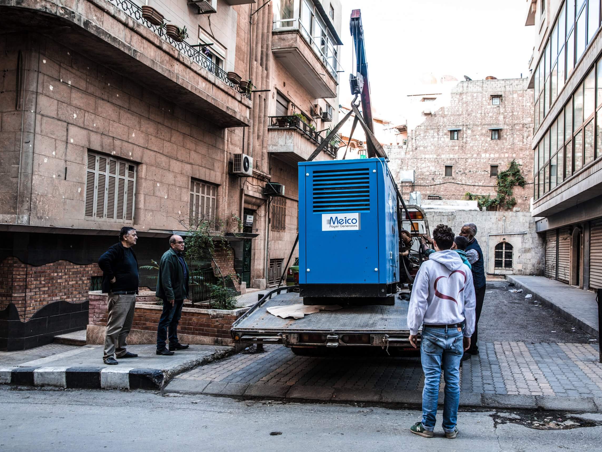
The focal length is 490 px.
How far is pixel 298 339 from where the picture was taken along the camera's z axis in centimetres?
543

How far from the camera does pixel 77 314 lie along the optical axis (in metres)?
9.61

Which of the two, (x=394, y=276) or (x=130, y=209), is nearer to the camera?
(x=394, y=276)

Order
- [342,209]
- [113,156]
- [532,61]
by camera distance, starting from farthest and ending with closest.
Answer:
1. [532,61]
2. [113,156]
3. [342,209]

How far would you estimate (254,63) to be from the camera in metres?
17.5

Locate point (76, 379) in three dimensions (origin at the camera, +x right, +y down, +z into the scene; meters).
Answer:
(-2.86, 1.95, 6.22)

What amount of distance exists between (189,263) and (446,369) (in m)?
6.28

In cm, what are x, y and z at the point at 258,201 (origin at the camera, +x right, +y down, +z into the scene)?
(-158, -90, 1787)

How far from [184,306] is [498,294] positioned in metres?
13.9

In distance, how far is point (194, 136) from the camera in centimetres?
1379

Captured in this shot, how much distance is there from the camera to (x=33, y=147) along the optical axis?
8473 mm

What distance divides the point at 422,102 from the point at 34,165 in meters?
37.8

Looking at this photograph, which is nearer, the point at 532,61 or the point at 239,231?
the point at 239,231

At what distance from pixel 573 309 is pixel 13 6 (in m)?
13.1

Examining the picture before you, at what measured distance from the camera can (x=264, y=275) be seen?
713 inches

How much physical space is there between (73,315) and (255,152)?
32.0 feet

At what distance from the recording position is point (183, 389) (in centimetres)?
600

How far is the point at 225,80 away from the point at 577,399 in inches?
489

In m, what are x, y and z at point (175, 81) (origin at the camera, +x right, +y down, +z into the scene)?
(-2.92, -3.37, 11.39)

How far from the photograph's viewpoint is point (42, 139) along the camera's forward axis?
869cm

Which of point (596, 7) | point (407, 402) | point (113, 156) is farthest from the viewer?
point (596, 7)

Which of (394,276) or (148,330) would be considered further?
(148,330)

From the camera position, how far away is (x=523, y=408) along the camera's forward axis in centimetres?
513
